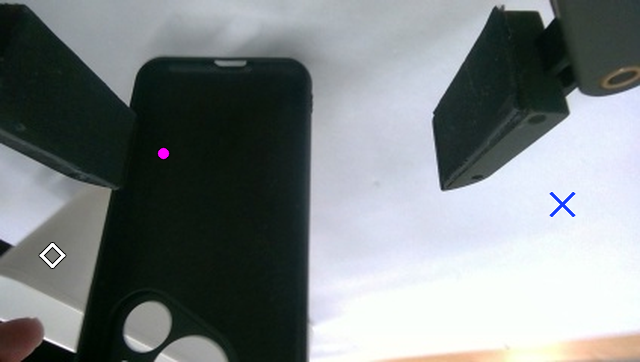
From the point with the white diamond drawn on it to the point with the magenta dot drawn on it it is 16 cm.
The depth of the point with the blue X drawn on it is 20 cm.
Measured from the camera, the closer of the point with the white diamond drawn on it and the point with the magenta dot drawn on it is the point with the magenta dot drawn on it.
